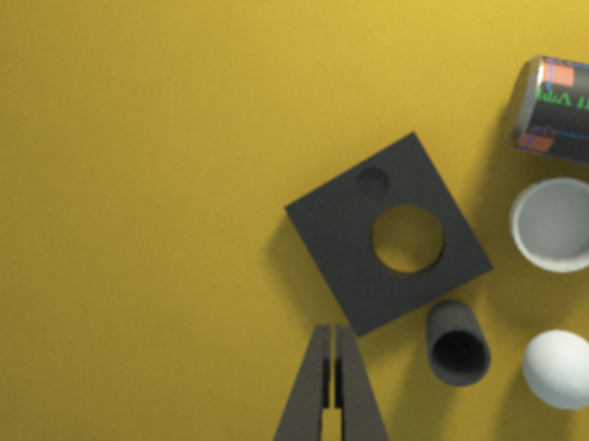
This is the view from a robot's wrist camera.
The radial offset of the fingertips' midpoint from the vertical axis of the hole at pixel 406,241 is 19 mm.
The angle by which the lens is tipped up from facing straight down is 16 deg.
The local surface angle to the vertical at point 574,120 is 73 deg.
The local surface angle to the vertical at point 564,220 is 90 deg.
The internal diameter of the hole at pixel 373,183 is 20 mm.
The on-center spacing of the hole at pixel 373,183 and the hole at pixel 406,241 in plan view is 42 mm.
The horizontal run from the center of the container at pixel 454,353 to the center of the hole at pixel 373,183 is 105 mm.
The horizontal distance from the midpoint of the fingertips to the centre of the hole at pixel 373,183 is 37 mm.
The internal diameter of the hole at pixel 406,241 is 46 mm.
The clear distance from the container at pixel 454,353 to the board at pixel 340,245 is 8 mm.
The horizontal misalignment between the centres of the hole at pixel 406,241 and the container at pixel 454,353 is 63 mm.
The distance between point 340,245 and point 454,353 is 98 mm.
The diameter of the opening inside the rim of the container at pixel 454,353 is 29 mm.
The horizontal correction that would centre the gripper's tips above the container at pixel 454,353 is 73 mm.
